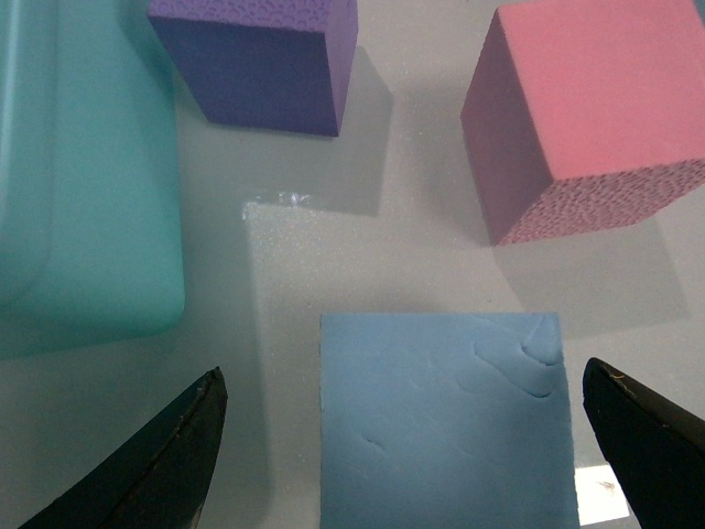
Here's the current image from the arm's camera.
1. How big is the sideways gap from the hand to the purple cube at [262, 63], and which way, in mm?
left by 40 millimetres
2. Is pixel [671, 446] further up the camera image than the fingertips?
no
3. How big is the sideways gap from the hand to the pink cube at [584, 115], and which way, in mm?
right by 58 millimetres
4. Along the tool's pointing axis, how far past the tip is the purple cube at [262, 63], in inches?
3.5 inches
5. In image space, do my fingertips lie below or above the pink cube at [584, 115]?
below
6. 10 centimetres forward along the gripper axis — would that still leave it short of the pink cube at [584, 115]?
no
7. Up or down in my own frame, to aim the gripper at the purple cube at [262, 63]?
up
